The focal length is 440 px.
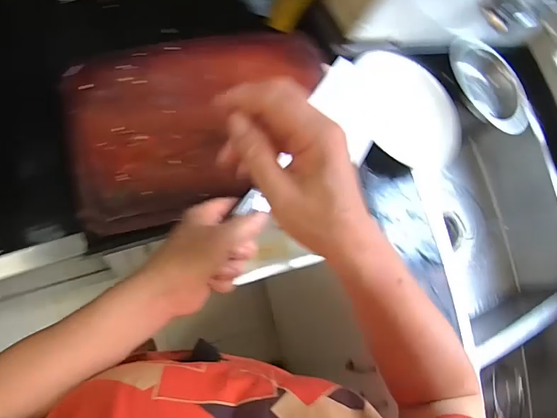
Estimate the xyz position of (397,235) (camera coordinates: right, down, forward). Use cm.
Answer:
(18.4, 3.7, 65.1)

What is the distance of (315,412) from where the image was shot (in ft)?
0.987

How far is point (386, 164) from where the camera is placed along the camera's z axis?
0.678m

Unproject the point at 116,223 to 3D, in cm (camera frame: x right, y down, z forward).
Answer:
(-20.3, 1.6, 52.3)

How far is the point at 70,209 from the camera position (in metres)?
0.517

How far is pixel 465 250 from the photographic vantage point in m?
0.945

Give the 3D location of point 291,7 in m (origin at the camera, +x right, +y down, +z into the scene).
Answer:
(0.035, -0.314, 0.630)

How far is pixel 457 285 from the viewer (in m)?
0.927

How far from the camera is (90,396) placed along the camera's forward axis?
0.872ft

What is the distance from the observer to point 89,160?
53.6 centimetres

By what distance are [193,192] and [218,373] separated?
27.5 centimetres

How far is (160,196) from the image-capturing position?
538mm

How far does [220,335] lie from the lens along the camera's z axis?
3.995ft

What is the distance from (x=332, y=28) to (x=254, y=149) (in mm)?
465
